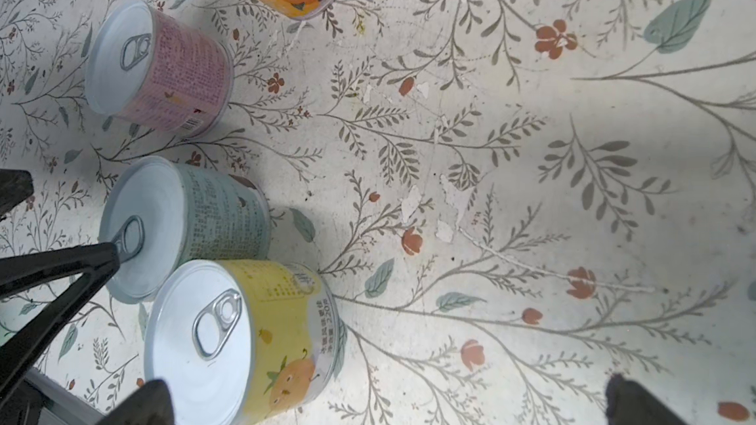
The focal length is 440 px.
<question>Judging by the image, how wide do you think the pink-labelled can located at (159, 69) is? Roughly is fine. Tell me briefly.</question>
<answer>Probably around 0.07 meters.</answer>
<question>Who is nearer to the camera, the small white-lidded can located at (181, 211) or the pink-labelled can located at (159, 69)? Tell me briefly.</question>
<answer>Looks like the small white-lidded can.</answer>
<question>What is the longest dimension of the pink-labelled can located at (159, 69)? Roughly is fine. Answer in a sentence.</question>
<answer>It's about 0.10 meters long.</answer>
